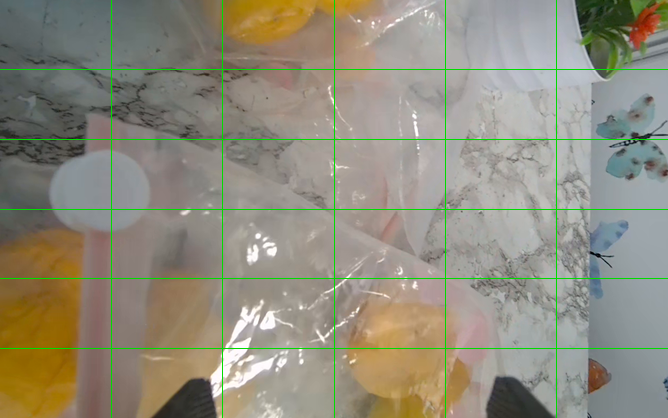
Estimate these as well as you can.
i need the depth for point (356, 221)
approximately 11.6 inches
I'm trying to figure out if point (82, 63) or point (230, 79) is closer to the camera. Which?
point (82, 63)
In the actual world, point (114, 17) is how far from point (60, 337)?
approximately 6.0 inches
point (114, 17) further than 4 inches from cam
yep
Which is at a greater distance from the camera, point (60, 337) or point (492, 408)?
point (60, 337)
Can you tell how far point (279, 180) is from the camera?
approximately 9.9 inches
